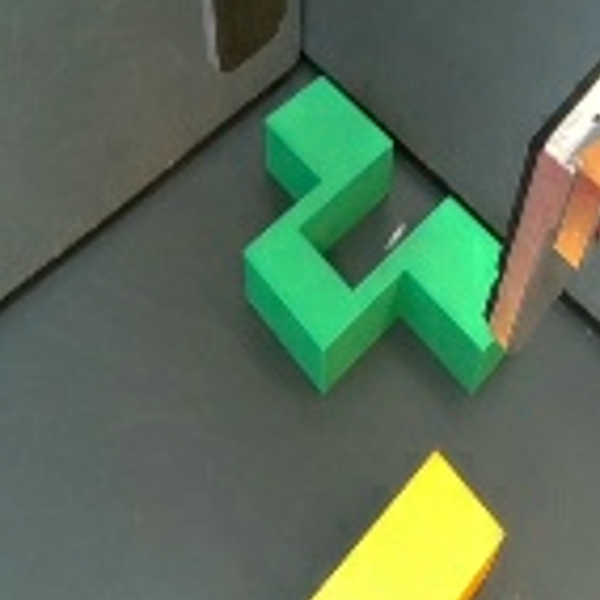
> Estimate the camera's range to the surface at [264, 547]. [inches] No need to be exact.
12 in
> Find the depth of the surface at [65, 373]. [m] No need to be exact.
0.34 m
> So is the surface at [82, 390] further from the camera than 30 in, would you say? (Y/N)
N
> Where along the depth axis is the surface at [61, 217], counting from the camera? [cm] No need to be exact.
36 cm
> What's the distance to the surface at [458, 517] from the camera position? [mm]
260 mm
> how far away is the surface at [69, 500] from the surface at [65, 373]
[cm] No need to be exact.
5 cm
